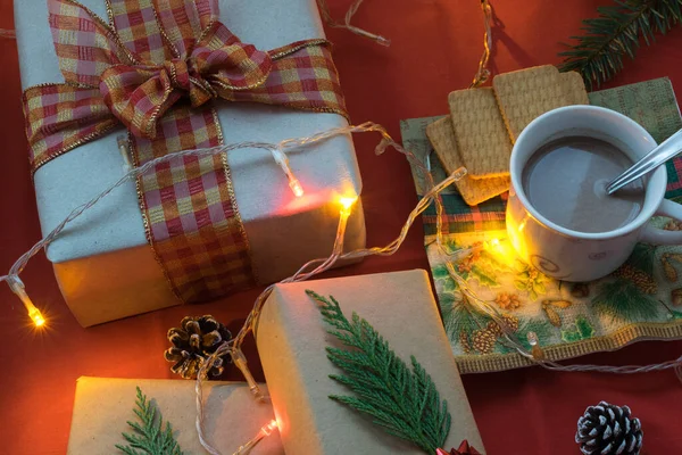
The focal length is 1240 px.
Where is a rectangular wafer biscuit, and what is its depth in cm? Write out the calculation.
Location: (534, 94)
Opposite edges: (498, 104), (581, 81)
Span in pixels = √((581 − 498)² + (104 − 81)²) = 86 px
Actual span ≈ 4.8 cm
Depth = focal length × actual span / span in pixels = 1240 × 4.8 / 86 = 69.2 cm
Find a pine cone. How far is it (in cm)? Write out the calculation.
Location: (196, 346)
Opposite edges: (174, 372), (216, 321)
Span in pixels = √((216 − 174)² + (372 − 321)²) = 66 px
Actual span ≈ 3.6 cm
Depth = focal length × actual span / span in pixels = 1240 × 3.6 / 66 = 67.6 cm
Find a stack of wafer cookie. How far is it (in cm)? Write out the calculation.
Location: (497, 125)
Opposite edges: (446, 170), (557, 71)
Span in pixels = √((557 − 446)² + (170 − 71)²) = 149 px
Actual span ≈ 8.3 cm
Depth = focal length × actual span / span in pixels = 1240 × 8.3 / 149 = 69.1 cm
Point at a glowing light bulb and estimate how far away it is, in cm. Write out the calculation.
Location: (26, 300)
Opposite edges: (11, 278), (42, 325)
Span in pixels = √((42 − 11)² + (325 − 278)²) = 56 px
Actual span ≈ 3.0 cm
Depth = focal length × actual span / span in pixels = 1240 × 3.0 / 56 = 66.4 cm
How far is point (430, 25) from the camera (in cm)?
75.6
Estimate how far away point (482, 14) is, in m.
0.76
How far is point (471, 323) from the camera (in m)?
0.67
